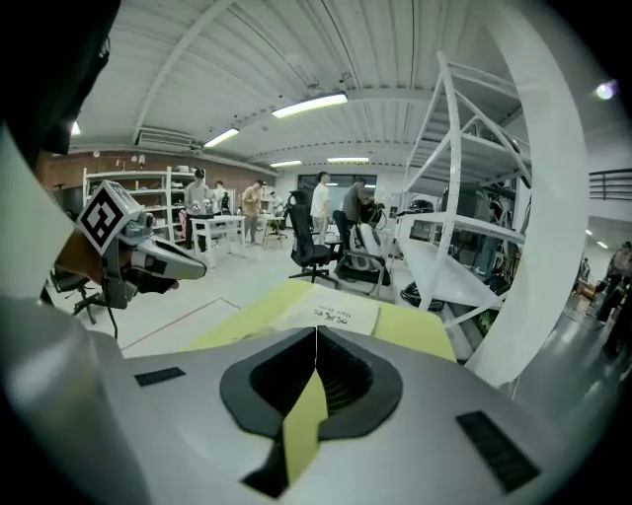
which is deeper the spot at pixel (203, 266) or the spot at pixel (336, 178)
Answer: the spot at pixel (336, 178)
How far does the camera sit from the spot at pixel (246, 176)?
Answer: about 4.94 m
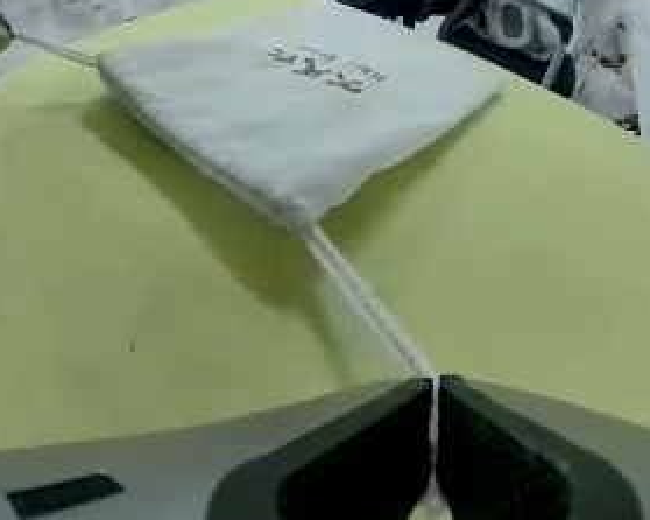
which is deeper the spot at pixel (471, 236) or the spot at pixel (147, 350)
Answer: the spot at pixel (471, 236)
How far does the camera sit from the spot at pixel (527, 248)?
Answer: about 0.19 m
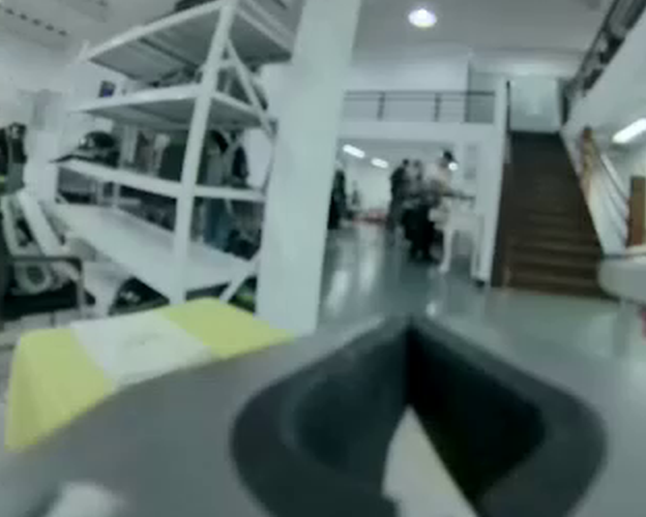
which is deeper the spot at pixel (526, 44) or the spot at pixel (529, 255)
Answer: the spot at pixel (526, 44)
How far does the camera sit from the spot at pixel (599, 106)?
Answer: about 2.89 m
